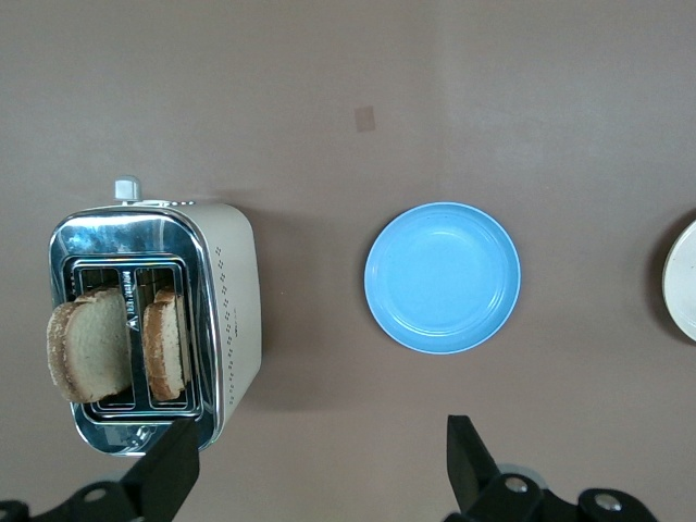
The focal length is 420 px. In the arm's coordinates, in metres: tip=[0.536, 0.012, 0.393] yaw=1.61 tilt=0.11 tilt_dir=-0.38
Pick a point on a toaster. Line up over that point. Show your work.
Toaster: at (141, 247)
Spot straight below the gripper: (356, 256)
Offset right in the image ≈ -0.188 m
Offset up in the image ≈ 0.041 m
Image right, in the arm's axes = (cos(yaw), sin(yaw)) = (cos(1.61), sin(1.61)) = (-0.039, 0.999)
Image up, in the arm's axes = (-sin(yaw), cos(yaw)) = (-0.999, -0.039)
Move = offset right * image right + offset up * image up = -0.188 * (-0.039, 0.999) + 0.041 * (-0.999, -0.039) = (-0.034, -0.189) m
Goal = tip + move = (0.536, 0.012) + (-0.034, -0.189) = (0.502, -0.177) m
Length of the move = sqrt((-0.034)^2 + (-0.189)^2) = 0.192 m
Lined up to begin with (within 0.02 m)? 0.192 >= 0.02, so no
